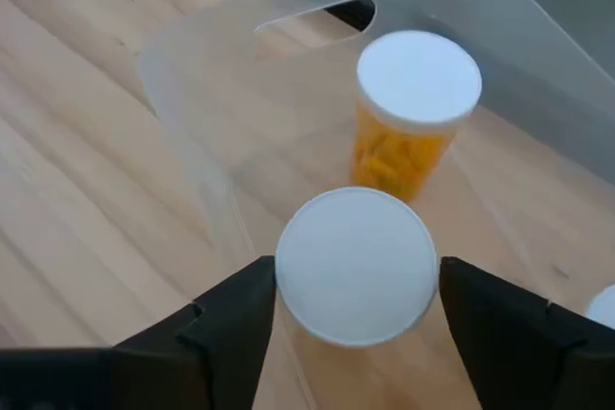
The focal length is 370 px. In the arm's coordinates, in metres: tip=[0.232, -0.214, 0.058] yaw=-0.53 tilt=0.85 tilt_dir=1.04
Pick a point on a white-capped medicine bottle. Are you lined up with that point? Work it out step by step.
White-capped medicine bottle: pixel (357, 265)
Spot straight below the gripper: (363, 268)
Error right in the picture ≈ -0.002 m
Error up in the picture ≈ -0.002 m
Picture right, in the arm's axes = (cos(yaw), sin(yaw)) = (cos(-0.53), sin(-0.53)) = (0.863, -0.506)
Picture up, in the arm's axes = (-sin(yaw), cos(yaw)) = (0.506, 0.863)
Move = error right · picture right + error up · picture up = -0.002 · (0.863, -0.506) + (-0.002) · (0.506, 0.863) = (-0.003, -0.001) m
Target = tip + move = (0.232, -0.214) + (-0.003, -0.001) = (0.229, -0.215) m
Distance to move = √((-0.003)² + (-0.001)²) = 0.003 m
Lined up (within 0.02 m)? 0.003 < 0.02, so yes
